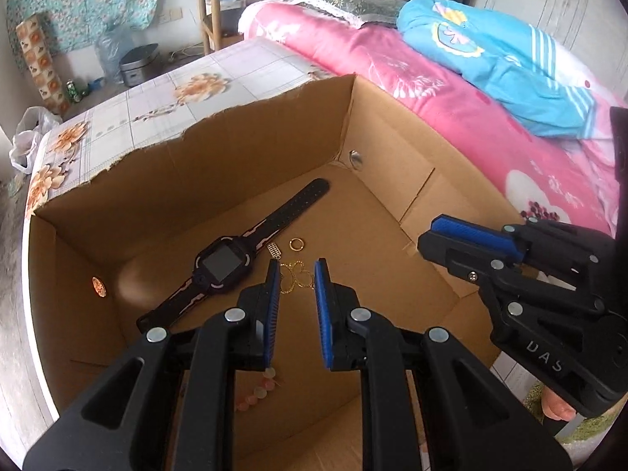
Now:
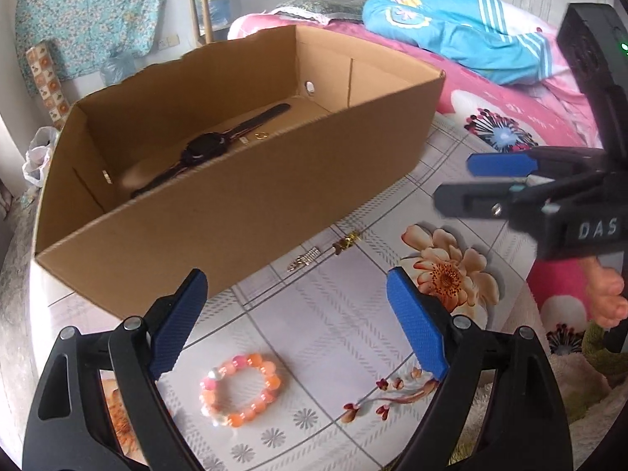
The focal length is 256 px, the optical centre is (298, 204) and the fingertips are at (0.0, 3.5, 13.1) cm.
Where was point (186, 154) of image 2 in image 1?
[200, 276]
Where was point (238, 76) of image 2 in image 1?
[265, 149]
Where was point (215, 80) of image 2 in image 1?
[233, 157]
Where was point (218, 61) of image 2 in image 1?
[237, 131]
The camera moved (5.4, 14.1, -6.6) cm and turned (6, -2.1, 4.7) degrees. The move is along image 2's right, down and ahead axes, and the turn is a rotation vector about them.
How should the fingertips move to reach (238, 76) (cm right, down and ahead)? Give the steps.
In image 1: (265, 149)
Lens distortion: too large to triangulate
Depth ~ 29.3 cm
Right of the camera ~ -7.7 cm
Down from the camera ~ -16.4 cm
From the fingertips = (right, down, depth) - fingertips = (-7.7, -16.4, 29.3) - (0.0, 3.5, 13.1) = (-7.7, -19.9, 16.2) cm
Would closing now pinch that exact spot? no
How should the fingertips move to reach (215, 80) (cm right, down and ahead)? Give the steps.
In image 1: (233, 157)
Lens distortion: too large to triangulate
Depth ~ 27.8 cm
Right of the camera ~ -10.2 cm
Down from the camera ~ -15.3 cm
From the fingertips = (right, down, depth) - fingertips = (-10.2, -15.3, 27.8) - (0.0, 3.5, 13.1) = (-10.2, -18.8, 14.7) cm
Would closing now pinch that exact spot? no
